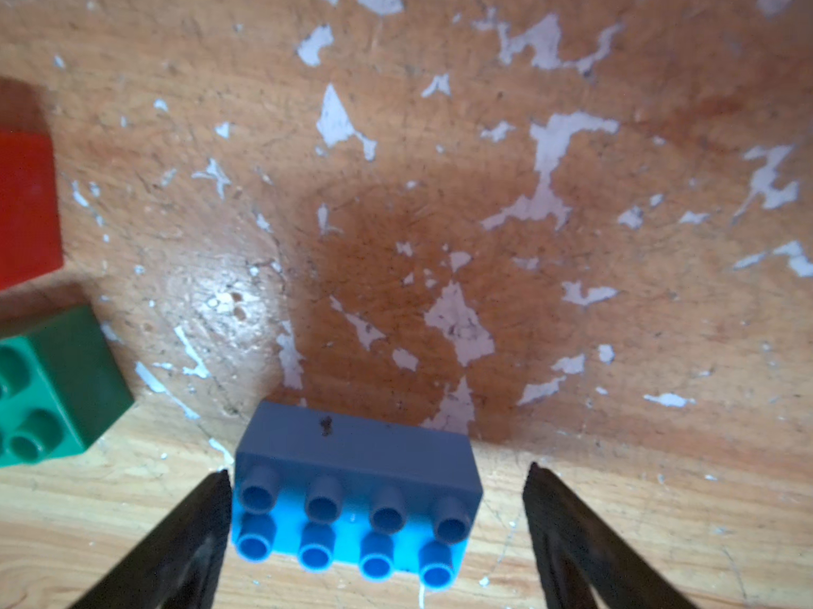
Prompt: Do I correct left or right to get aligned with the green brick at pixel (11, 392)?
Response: Left.

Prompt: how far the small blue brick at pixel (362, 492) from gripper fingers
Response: 8 mm.

